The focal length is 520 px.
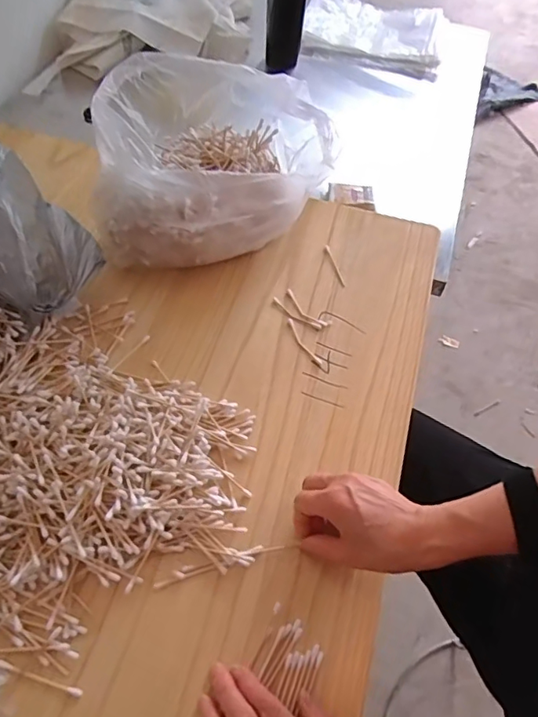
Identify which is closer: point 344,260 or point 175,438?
point 175,438

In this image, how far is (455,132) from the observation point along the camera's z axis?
105.9 cm

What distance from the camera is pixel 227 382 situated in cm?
55.5

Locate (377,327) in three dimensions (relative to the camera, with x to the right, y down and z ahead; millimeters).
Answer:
(126, -36, 602)

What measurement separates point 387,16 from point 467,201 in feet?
1.760

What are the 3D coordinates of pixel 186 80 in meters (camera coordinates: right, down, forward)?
(-0.091, -0.306, 0.570)

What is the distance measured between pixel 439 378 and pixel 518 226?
57.7 centimetres

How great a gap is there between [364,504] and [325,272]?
1.078 ft

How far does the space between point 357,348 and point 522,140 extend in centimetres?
139.0

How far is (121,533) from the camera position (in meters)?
0.439

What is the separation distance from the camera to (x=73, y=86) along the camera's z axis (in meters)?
0.965

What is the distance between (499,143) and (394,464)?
1.446 metres

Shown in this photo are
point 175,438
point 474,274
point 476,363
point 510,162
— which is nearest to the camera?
point 175,438

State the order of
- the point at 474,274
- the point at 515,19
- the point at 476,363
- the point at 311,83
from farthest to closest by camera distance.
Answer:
the point at 515,19 → the point at 474,274 → the point at 476,363 → the point at 311,83

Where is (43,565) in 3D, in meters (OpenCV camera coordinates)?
(-0.190, 0.174, 0.435)

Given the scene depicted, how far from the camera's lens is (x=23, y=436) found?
0.476m

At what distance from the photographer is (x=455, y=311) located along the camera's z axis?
4.043ft

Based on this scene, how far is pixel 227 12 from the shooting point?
1064 mm

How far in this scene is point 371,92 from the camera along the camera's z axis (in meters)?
1.039

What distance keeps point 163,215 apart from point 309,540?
0.359 metres

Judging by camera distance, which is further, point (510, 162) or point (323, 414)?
point (510, 162)

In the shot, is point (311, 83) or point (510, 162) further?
point (510, 162)

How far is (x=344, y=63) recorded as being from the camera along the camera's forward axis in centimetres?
102.7
